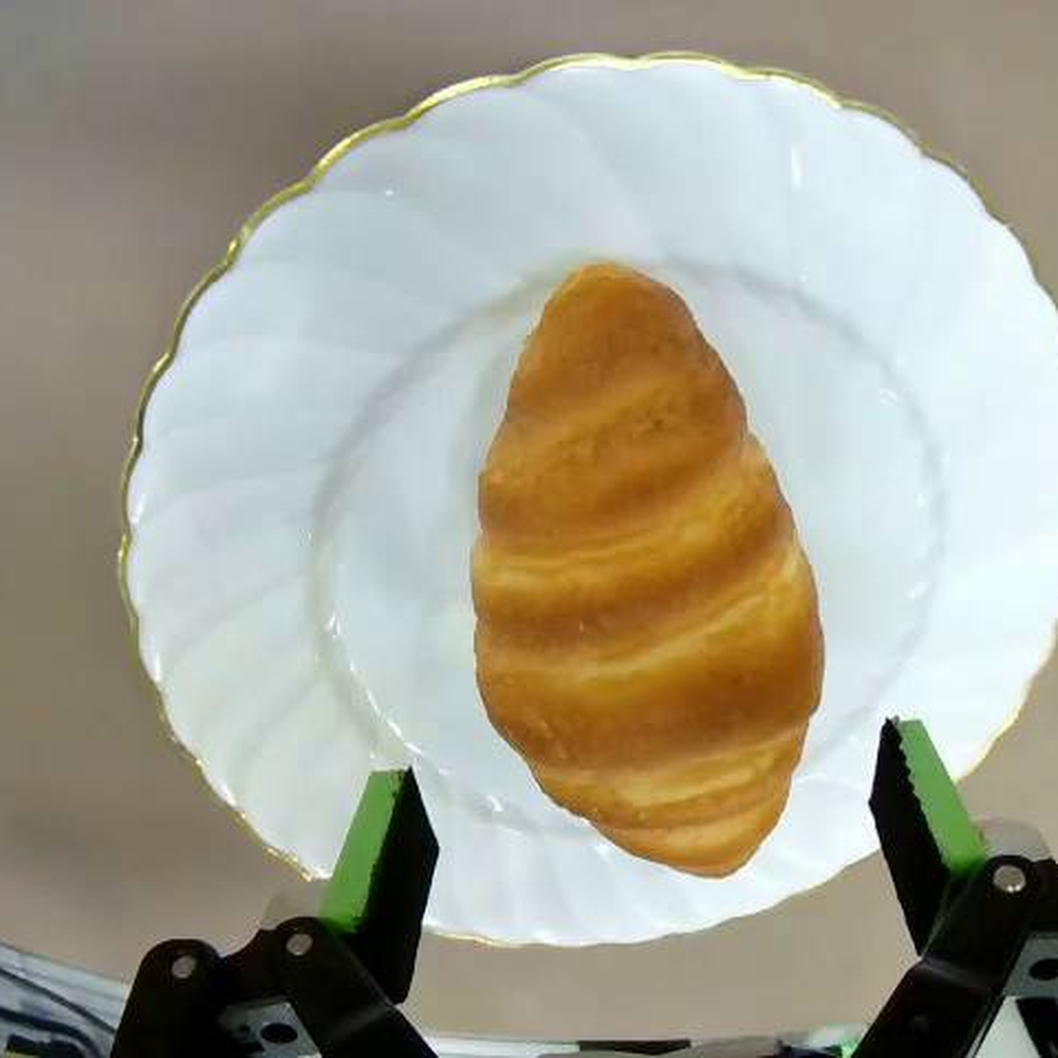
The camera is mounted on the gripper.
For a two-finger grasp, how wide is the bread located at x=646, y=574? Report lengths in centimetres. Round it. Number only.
6
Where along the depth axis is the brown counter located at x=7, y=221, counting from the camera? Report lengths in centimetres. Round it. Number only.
12
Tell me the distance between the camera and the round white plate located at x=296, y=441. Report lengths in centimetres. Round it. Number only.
15
